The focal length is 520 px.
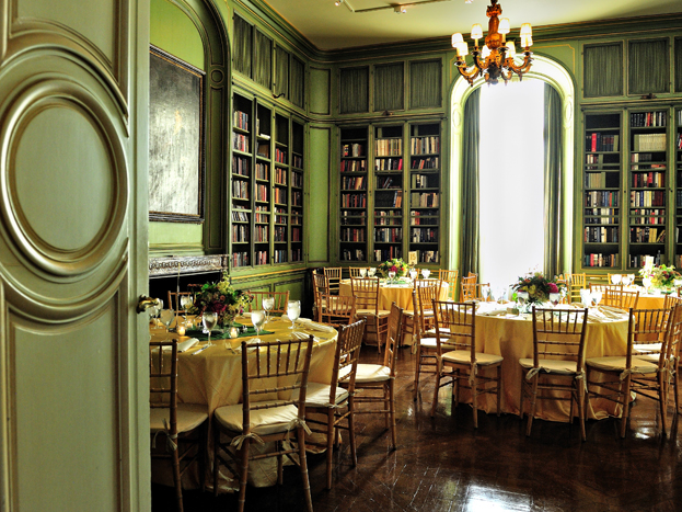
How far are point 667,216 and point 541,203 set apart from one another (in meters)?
1.93

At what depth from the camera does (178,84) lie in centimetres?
583

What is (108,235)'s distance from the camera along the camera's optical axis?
1.28 meters

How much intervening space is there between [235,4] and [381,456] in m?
5.97

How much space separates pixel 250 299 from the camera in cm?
363

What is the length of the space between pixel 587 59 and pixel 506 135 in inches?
68.2

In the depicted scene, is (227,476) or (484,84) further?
(484,84)

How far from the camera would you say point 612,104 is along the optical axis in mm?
8327

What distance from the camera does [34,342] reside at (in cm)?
106

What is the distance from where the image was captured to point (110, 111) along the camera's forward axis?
1297 mm

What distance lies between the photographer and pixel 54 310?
1097mm

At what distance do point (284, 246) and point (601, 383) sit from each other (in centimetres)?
544

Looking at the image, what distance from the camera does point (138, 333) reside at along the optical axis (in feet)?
4.60

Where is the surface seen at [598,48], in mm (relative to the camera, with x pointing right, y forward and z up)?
(4143, 8371, 3333)

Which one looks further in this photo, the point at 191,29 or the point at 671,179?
the point at 671,179

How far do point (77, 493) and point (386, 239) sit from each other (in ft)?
27.4

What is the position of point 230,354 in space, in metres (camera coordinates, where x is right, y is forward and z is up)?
(-0.65, 3.02, -0.58)

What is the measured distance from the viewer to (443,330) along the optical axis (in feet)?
19.0

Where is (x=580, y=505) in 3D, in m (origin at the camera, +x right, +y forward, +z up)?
(1.37, 2.97, -1.43)

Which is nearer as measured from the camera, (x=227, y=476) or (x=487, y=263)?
(x=227, y=476)

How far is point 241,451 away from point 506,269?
765 centimetres

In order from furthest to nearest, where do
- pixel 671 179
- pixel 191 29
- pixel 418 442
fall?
1. pixel 671 179
2. pixel 191 29
3. pixel 418 442

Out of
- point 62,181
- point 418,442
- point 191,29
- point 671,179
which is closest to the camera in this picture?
point 62,181
